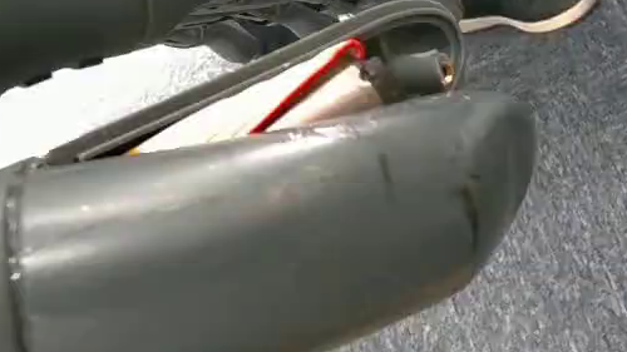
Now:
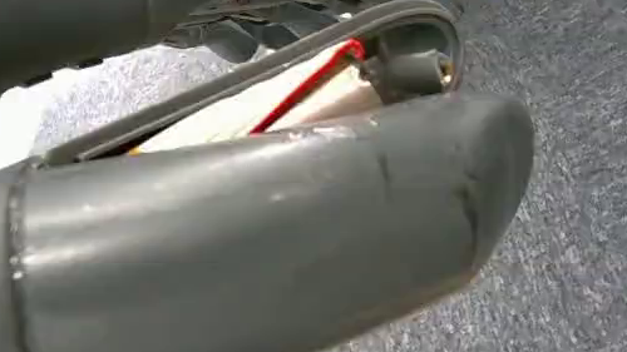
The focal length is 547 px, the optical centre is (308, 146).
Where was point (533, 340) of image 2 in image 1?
out of view
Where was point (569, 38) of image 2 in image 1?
out of view
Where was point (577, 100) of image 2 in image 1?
out of view
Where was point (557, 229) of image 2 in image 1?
out of view
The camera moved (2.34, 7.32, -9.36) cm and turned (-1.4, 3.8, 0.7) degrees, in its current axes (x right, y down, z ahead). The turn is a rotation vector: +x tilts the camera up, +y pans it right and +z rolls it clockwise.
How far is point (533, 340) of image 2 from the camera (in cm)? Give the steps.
Match in image 1: out of view, so can't triangulate
Depth: about 62.1 cm
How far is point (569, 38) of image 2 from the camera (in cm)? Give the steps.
Match in image 1: out of view, so can't triangulate
Depth: about 84.0 cm
